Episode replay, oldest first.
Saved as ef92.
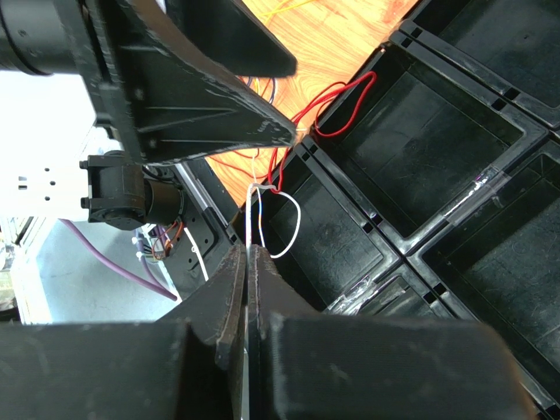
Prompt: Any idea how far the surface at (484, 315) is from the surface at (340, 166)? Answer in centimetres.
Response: about 15.8 centimeters

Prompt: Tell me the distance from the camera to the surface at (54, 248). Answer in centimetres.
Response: about 77.2 centimeters

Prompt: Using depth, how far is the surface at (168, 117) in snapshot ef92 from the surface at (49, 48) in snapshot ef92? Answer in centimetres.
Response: about 6.2 centimeters

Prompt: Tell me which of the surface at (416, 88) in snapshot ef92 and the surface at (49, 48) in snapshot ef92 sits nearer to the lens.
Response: the surface at (49, 48) in snapshot ef92

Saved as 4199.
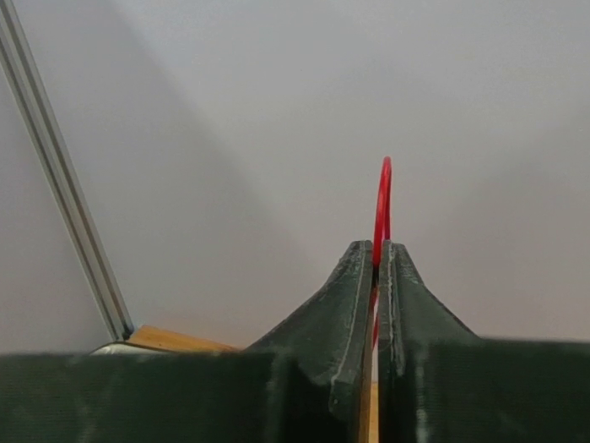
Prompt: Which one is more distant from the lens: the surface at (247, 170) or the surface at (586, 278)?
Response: the surface at (247, 170)

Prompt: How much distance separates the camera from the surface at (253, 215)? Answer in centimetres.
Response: about 80.4 centimeters

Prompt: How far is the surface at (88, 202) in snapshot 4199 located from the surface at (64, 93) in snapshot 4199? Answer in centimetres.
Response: about 19.7 centimeters

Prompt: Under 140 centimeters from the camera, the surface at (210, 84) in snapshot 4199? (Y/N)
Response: Y

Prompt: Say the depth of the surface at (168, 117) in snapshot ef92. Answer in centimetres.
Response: about 17.4 centimeters

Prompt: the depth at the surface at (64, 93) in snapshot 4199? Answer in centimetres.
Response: about 84.6 centimeters

